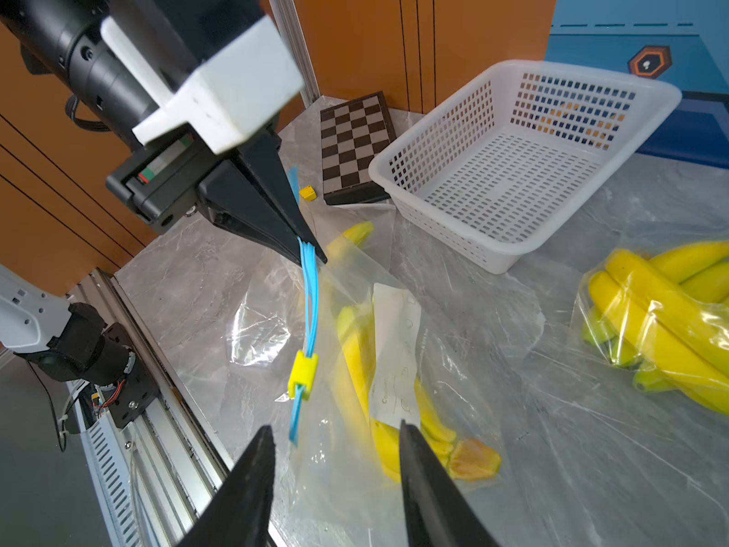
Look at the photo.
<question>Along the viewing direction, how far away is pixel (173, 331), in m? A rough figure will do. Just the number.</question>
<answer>0.52</answer>
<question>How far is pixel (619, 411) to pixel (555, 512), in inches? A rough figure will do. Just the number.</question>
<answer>5</answer>
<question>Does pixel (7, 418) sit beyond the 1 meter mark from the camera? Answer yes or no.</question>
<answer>No</answer>
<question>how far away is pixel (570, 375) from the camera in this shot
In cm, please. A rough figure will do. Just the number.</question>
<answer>37</answer>
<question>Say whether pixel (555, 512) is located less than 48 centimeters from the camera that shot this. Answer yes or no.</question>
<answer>Yes</answer>
